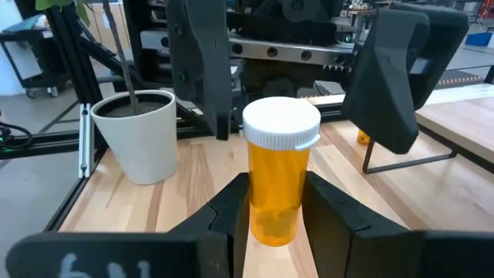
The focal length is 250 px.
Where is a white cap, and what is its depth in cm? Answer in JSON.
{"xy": [282, 119], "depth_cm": 8.5}
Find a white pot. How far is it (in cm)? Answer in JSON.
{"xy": [140, 135], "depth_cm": 39.7}
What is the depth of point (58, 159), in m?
0.563
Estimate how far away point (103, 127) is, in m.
0.388
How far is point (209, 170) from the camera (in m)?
0.488
